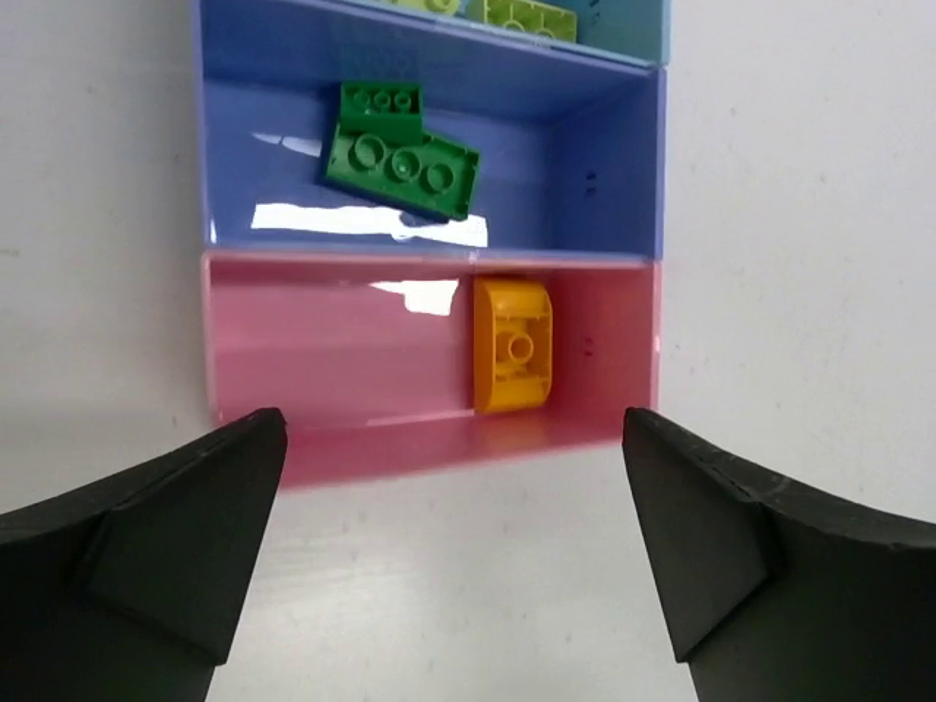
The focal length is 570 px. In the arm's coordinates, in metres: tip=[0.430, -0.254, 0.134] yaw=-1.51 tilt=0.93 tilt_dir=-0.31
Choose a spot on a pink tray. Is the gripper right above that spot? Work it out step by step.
Pink tray: pixel (351, 373)
Where the gripper would land: (347, 386)
Gap right in the image: about 0.002 m
Gap up in the image: about 0.006 m
Image right, in the arm's axes = (cos(yaw), sin(yaw)) = (cos(-1.51), sin(-1.51)) = (0.061, -0.998)
Image up, in the arm's axes = (-sin(yaw), cos(yaw)) = (0.998, 0.061)
Move = gap right * image right + gap up * image up = 0.002 * (0.061, -0.998) + 0.006 * (0.998, 0.061) = (0.006, -0.002) m
Goal = tip + move = (0.430, -0.254) + (0.006, -0.002) = (0.436, -0.256) m
Distance to move = sqrt(0.006^2 + (-0.002)^2) = 0.006 m
Lined up (within 0.02 m)? 0.006 < 0.02, so yes
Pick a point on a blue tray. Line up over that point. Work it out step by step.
Blue tray: pixel (263, 161)
Where the gripper would land: (347, 386)
Gap right in the image: about -0.033 m
Gap up in the image: about 0.092 m
Image right, in the arm's axes = (cos(yaw), sin(yaw)) = (cos(-1.51), sin(-1.51)) = (0.061, -0.998)
Image up, in the arm's axes = (-sin(yaw), cos(yaw)) = (0.998, 0.061)
Move = gap right * image right + gap up * image up = -0.033 * (0.061, -0.998) + 0.092 * (0.998, 0.061) = (0.090, 0.039) m
Goal = tip + move = (0.430, -0.254) + (0.090, 0.039) = (0.520, -0.215) m
Distance to move = sqrt(0.090^2 + 0.039^2) = 0.098 m
Lined up to begin with (within 0.02 m)? 0.098 >= 0.02, so no
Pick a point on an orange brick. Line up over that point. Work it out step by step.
Orange brick: pixel (512, 344)
Where the gripper would land: (347, 386)
Gap right in the image: about 0.073 m
Gap up in the image: about 0.018 m
Image right, in the arm's axes = (cos(yaw), sin(yaw)) = (cos(-1.51), sin(-1.51)) = (0.061, -0.998)
Image up, in the arm's axes = (-sin(yaw), cos(yaw)) = (0.998, 0.061)
Move = gap right * image right + gap up * image up = 0.073 * (0.061, -0.998) + 0.018 * (0.998, 0.061) = (0.022, -0.072) m
Goal = tip + move = (0.430, -0.254) + (0.022, -0.072) = (0.452, -0.326) m
Distance to move = sqrt(0.022^2 + (-0.072)^2) = 0.075 m
Lined up to begin with (within 0.02 m)? 0.075 >= 0.02, so no
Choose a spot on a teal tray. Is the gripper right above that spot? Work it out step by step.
Teal tray: pixel (629, 22)
Where the gripper would land: (347, 386)
Gap right in the image: about 0.102 m
Gap up in the image: about 0.149 m
Image right, in the arm's axes = (cos(yaw), sin(yaw)) = (cos(-1.51), sin(-1.51)) = (0.061, -0.998)
Image up, in the arm's axes = (-sin(yaw), cos(yaw)) = (0.998, 0.061)
Move = gap right * image right + gap up * image up = 0.102 * (0.061, -0.998) + 0.149 * (0.998, 0.061) = (0.155, -0.093) m
Goal = tip + move = (0.430, -0.254) + (0.155, -0.093) = (0.585, -0.347) m
Distance to move = sqrt(0.155^2 + (-0.093)^2) = 0.181 m
Lined up (within 0.02 m)? 0.181 >= 0.02, so no
